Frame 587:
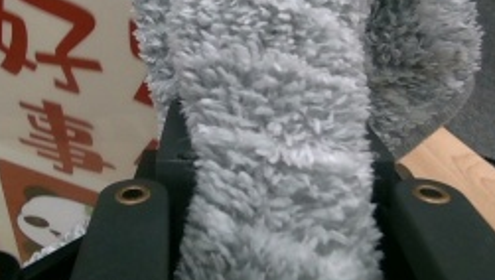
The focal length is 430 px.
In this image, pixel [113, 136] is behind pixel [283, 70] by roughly 10.3 cm.
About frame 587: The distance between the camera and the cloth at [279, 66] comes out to 7.1 cm.
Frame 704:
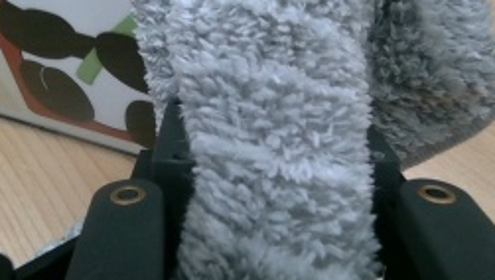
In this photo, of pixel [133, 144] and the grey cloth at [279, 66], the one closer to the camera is the grey cloth at [279, 66].
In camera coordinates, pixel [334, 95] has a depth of 7.0 cm.
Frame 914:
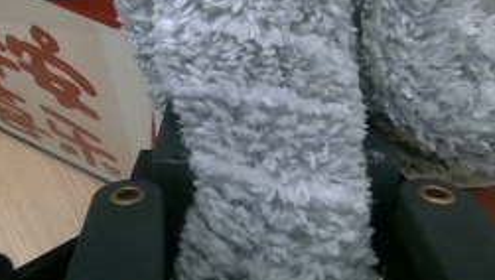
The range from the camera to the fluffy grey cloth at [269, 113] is 7.1 cm.
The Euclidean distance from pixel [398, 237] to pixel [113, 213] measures 4.8 cm.
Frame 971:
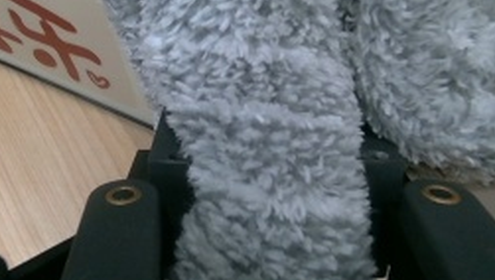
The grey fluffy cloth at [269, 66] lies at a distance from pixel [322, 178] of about 2.1 cm.
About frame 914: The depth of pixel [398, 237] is 7.6 cm.
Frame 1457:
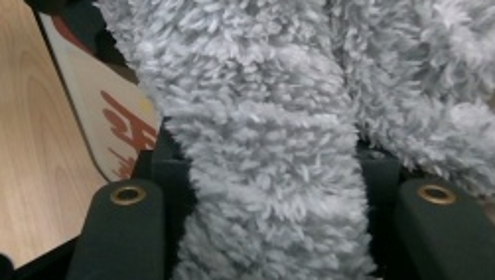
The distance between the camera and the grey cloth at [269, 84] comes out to 7.2 cm.
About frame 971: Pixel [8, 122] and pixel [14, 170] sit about 2.6 cm from each other.
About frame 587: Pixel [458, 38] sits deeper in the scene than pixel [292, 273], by 2.2 cm.
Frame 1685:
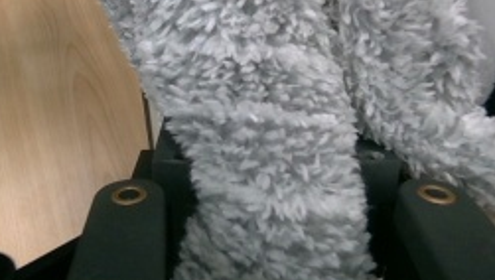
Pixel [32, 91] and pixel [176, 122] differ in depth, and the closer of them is pixel [176, 122].
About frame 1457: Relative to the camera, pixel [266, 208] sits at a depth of 7.2 cm.
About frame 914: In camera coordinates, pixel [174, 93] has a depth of 7.6 cm.
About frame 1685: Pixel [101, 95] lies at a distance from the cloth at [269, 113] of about 28.9 cm.
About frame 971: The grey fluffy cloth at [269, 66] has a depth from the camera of 7.0 cm.
